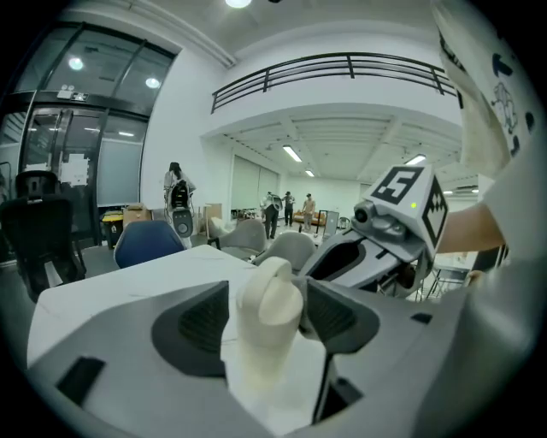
The distance from the camera to the surface at (314, 178) is 5.4 meters.
The distance from the camera to the surface at (191, 171) is 2.5 meters.
The distance from the camera to the surface at (301, 137) is 2.8 meters.
The distance from the camera to the surface at (273, 132) is 2.7 meters.
The distance from the camera to the surface at (239, 181) is 4.0 meters.
